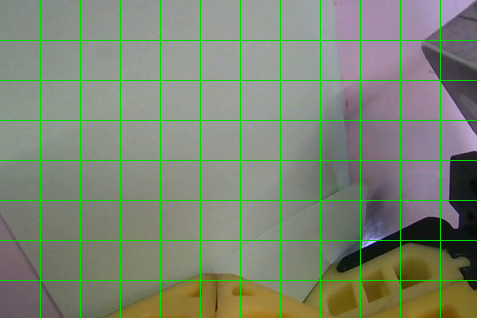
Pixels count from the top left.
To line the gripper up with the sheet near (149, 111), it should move 15 mm to the left and 49 mm up.
